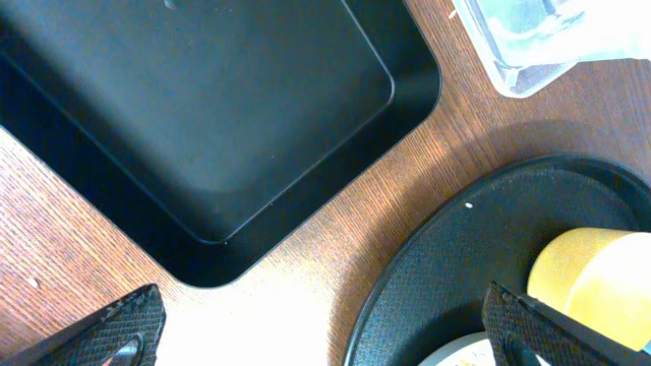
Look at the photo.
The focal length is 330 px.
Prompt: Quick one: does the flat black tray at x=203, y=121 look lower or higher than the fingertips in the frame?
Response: higher

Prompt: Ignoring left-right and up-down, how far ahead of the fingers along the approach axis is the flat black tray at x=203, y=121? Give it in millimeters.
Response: 128

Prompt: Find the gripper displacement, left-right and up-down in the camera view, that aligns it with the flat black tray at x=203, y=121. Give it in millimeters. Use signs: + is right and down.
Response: [-75, -18]

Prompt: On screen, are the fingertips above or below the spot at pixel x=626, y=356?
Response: above

